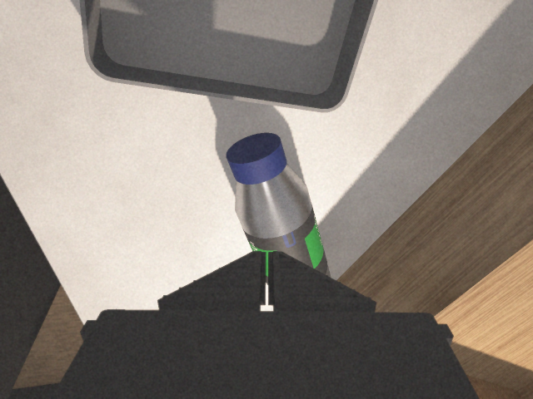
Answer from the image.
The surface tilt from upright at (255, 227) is 55 degrees.
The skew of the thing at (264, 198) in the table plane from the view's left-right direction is 74 degrees.
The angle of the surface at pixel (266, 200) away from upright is 68 degrees.
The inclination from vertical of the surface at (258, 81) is 89 degrees.
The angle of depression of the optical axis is 54 degrees.
